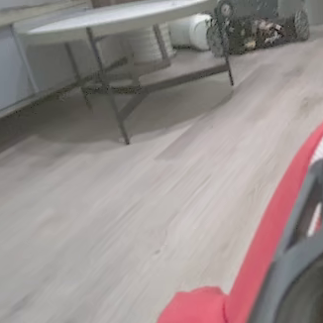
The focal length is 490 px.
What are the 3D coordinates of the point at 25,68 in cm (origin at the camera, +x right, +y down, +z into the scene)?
(-56.3, -40.9, 241.1)

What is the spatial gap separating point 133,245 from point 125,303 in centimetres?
22.5

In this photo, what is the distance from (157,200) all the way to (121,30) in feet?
2.388

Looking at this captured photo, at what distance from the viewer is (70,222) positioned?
153.5 cm

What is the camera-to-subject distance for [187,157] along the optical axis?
1737 millimetres

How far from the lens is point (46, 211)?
5.414 ft

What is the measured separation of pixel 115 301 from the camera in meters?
1.122

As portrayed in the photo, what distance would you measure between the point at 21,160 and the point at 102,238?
886mm

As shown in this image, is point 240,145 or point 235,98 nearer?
point 240,145

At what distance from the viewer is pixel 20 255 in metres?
1.440

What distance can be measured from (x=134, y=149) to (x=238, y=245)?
87.5 cm

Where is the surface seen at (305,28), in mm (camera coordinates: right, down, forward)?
(915, -891, 3101)

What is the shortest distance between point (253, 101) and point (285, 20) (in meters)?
1.238

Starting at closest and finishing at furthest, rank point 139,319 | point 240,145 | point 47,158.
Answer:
point 139,319 < point 240,145 < point 47,158

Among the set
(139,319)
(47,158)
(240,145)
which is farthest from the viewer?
(47,158)

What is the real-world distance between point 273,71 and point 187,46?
116.7 centimetres

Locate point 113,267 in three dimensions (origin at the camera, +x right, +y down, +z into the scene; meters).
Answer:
(-0.101, 0.246, 1.246)

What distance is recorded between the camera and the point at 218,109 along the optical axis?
7.022 feet

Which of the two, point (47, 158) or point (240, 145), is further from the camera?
point (47, 158)

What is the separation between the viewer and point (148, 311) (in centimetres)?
104.9

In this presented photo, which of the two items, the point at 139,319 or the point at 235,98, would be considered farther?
the point at 235,98

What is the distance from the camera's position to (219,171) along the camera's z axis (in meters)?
1.557

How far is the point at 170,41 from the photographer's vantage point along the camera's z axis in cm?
353.9
